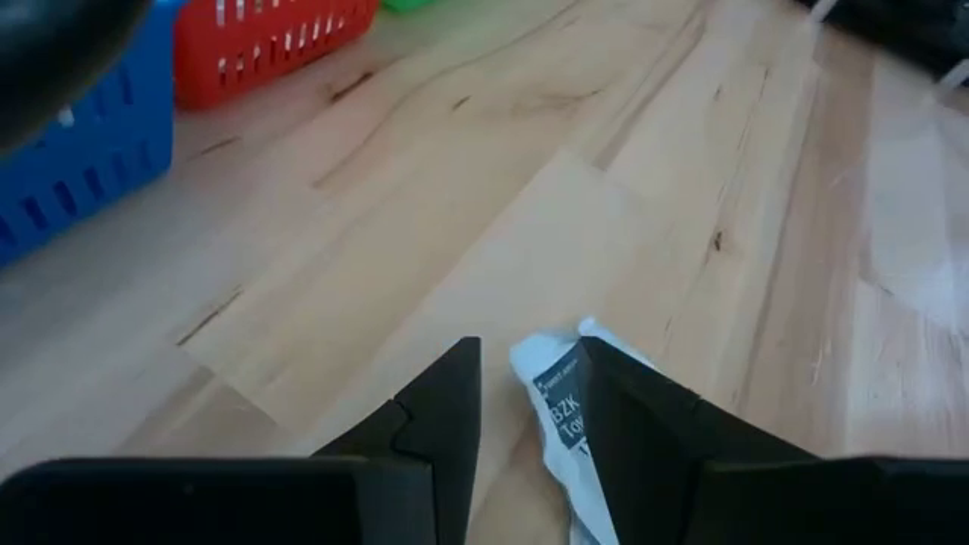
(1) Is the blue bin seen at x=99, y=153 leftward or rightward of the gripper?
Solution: left
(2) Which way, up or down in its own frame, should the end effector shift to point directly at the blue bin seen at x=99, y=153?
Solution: up
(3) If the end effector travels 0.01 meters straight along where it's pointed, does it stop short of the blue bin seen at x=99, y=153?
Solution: yep
